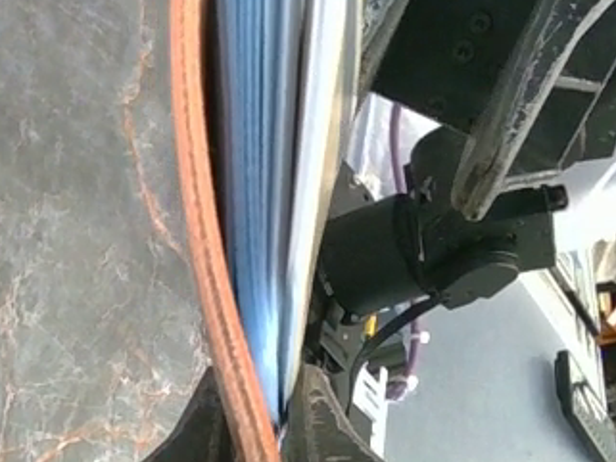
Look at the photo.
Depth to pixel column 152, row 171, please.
16.2 in

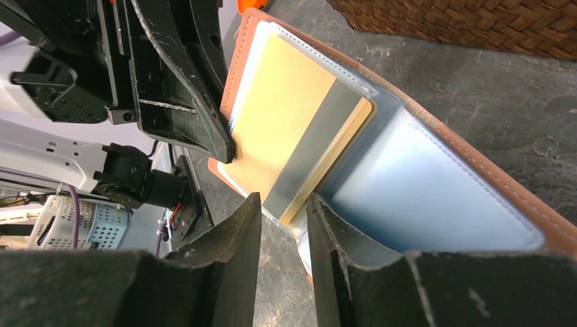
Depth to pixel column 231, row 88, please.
6.1 in

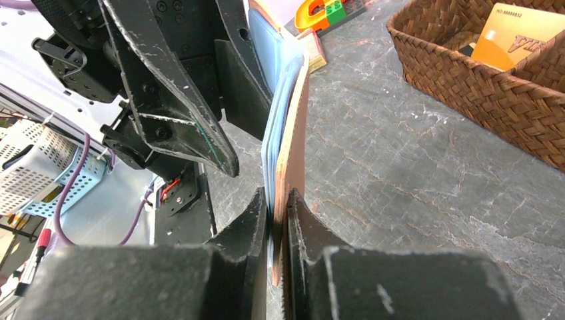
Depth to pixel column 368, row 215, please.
11.2 in

